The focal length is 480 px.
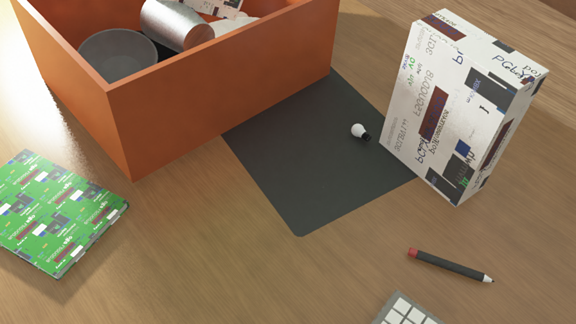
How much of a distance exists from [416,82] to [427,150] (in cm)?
10.2

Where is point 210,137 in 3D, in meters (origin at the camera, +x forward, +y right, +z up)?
(0.753, -0.120, 0.037)

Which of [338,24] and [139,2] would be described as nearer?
[139,2]

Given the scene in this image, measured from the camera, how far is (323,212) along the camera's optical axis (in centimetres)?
67.7

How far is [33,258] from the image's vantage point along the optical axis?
592 mm

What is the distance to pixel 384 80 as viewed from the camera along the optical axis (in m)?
0.878

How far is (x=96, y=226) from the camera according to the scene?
2.056 ft

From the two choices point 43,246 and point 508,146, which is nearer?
point 43,246

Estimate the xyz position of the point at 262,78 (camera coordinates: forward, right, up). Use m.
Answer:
(0.754, -0.039, 0.130)

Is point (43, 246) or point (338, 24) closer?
point (43, 246)

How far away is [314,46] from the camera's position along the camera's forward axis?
2.622ft

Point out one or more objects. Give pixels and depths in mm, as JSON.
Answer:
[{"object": "bulb", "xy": [360, 132], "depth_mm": 764}, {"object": "cup", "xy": [174, 25], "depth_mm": 717}, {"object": "book", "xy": [52, 213], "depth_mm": 637}, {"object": "marker", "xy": [449, 265], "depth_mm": 620}]

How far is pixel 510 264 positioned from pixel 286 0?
1.834ft

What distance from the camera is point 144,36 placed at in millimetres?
767

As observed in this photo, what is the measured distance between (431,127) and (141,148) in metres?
0.398

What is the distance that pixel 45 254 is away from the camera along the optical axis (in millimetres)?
596

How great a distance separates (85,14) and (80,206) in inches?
13.77

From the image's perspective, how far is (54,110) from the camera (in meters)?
0.783
